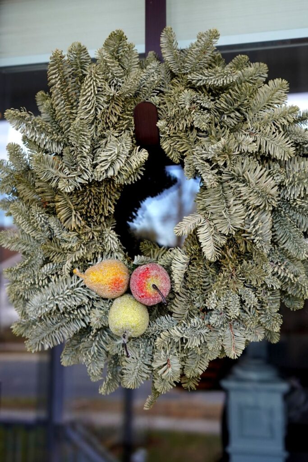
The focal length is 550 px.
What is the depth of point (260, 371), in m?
1.154
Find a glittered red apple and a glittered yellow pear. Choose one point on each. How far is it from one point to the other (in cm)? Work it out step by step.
Glittered red apple: at (150, 284), depth ≈ 87.5 cm
Glittered yellow pear: at (107, 278), depth ≈ 88.3 cm
Offset across the image ≈ 7.0 cm
Depth offset = 88.3 - 87.5 = 0.8 cm
Straight-line distance = sqrt(offset across the image^2 + depth offset^2) = sqrt(7.0^2 + 0.8^2) = 7.0 cm
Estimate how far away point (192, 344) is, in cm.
87.4
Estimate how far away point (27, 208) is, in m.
0.972
